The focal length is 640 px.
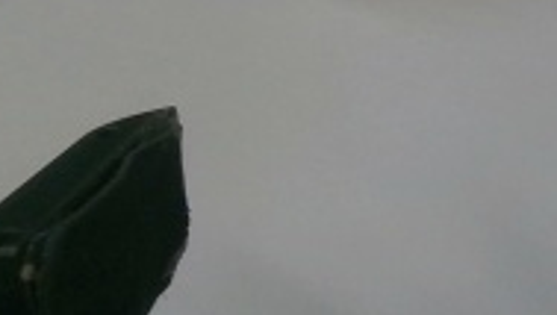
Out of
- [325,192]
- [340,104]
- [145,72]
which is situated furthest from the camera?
[145,72]

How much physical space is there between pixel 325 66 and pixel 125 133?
7.23 inches

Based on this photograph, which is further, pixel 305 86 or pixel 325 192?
pixel 305 86

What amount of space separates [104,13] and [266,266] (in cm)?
17.1

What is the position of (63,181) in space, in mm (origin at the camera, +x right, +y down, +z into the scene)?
(-23, 2, 74)

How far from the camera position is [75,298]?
0.069 m

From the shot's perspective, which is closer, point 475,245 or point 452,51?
point 475,245

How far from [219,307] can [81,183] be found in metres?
0.121

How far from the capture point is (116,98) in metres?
0.263

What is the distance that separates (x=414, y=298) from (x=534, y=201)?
0.052 meters

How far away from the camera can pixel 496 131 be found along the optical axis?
0.219m

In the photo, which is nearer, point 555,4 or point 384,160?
point 384,160

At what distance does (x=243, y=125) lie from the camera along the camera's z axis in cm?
24.1

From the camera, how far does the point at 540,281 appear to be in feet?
0.573

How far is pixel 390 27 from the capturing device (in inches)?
10.76

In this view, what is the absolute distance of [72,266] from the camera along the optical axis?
0.068 meters

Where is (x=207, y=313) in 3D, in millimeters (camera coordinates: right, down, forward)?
(-18, 43, 186)

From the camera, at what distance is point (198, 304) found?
0.620 ft

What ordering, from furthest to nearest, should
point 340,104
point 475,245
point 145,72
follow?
point 145,72, point 340,104, point 475,245

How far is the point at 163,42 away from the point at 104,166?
0.720 feet

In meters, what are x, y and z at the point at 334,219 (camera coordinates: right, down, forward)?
(0.018, 0.019, 0.203)

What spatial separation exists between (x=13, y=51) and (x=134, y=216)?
0.798 feet

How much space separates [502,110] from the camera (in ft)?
0.740
